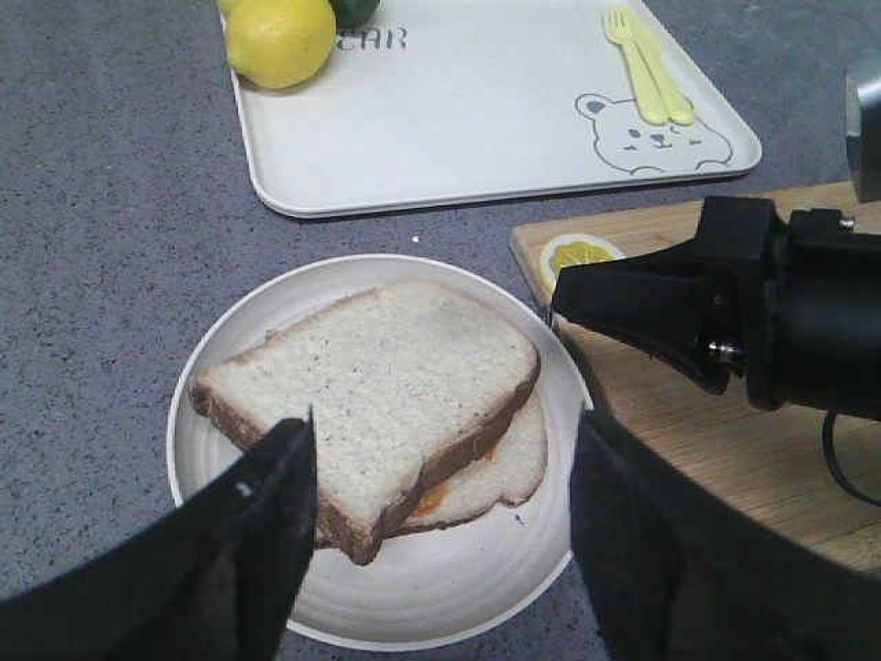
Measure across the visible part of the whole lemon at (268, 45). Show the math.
Actual size: about 7.3 cm
Edge pixels: (226, 45), (333, 45)
Size in pixels = 333 - 226 = 107 px
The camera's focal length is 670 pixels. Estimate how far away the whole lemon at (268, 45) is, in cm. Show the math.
Depth = focal length * actual size / size in pixels = 670 * 7.3 / 107 = 45.7 cm
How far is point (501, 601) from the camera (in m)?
0.280
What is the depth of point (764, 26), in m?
0.661
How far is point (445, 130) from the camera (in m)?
0.485
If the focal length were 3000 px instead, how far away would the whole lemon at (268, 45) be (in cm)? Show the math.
Depth = focal length * actual size / size in pixels = 3000 * 7.3 / 107 = 204.7 cm
